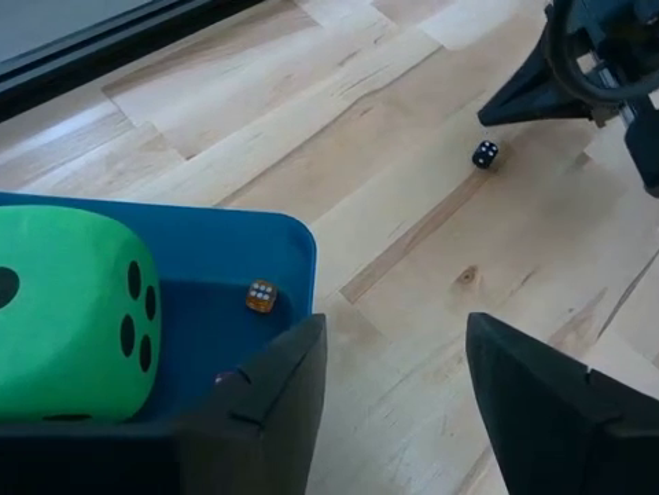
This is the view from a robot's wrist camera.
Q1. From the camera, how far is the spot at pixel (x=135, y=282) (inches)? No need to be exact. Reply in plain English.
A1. Seen from the camera, the spot at pixel (x=135, y=282) lies at a depth of 8 inches.

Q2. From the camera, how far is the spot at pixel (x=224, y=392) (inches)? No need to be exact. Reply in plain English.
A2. Seen from the camera, the spot at pixel (x=224, y=392) lies at a depth of 3 inches.

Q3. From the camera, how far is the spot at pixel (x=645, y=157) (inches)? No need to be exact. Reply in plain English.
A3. Seen from the camera, the spot at pixel (x=645, y=157) lies at a depth of 9 inches.

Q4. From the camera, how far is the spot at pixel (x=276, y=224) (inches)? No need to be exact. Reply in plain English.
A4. Seen from the camera, the spot at pixel (x=276, y=224) lies at a depth of 8 inches.

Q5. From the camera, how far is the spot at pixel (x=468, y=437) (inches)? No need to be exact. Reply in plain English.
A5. Seen from the camera, the spot at pixel (x=468, y=437) lies at a depth of 9 inches.

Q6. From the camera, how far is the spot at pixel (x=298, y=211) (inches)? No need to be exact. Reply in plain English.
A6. Seen from the camera, the spot at pixel (x=298, y=211) lies at a depth of 11 inches.

